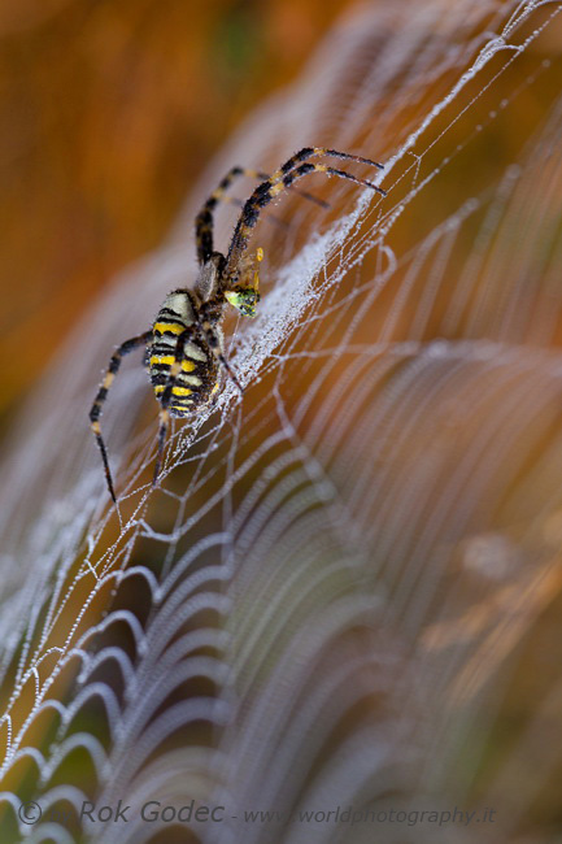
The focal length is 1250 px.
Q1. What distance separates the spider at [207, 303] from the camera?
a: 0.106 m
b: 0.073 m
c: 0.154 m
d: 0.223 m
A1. a

